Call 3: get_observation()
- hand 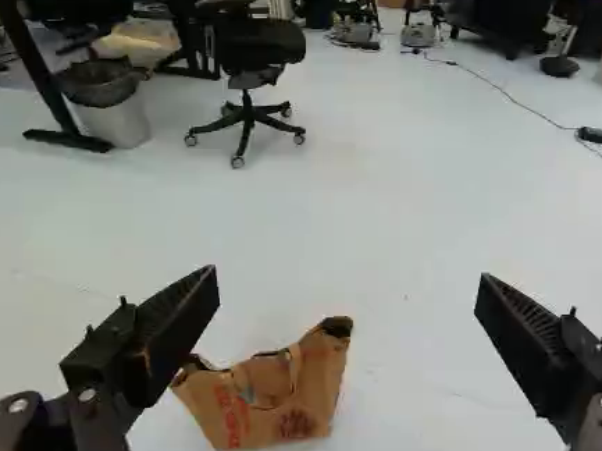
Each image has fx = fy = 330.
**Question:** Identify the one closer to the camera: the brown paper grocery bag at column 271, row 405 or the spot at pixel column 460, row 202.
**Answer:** the brown paper grocery bag at column 271, row 405

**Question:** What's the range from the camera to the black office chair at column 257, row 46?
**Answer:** 1.45 m

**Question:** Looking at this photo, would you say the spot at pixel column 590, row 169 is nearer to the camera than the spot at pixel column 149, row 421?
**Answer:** no

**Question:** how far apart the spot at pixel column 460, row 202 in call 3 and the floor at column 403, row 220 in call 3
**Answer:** 0.32 m

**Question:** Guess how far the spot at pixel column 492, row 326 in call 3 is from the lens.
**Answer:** 0.16 m

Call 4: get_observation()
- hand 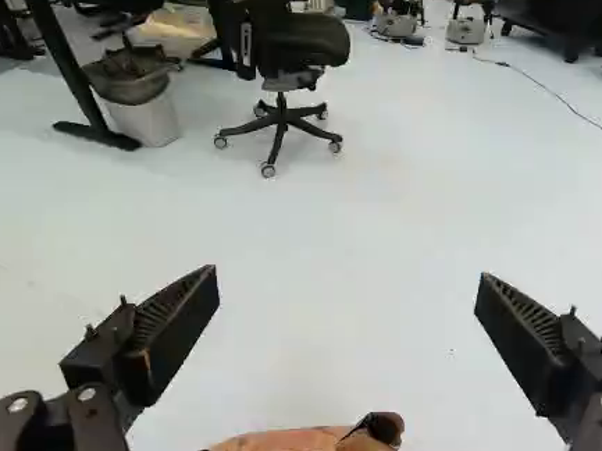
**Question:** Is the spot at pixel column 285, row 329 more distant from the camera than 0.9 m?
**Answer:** yes

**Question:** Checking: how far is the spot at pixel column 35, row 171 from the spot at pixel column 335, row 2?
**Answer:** 3.82 m

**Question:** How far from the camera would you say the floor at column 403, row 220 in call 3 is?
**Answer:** 1.43 m

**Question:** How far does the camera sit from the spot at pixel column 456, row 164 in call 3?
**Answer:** 1.70 m

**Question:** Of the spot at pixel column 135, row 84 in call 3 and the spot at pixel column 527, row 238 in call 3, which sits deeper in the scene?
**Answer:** the spot at pixel column 135, row 84 in call 3

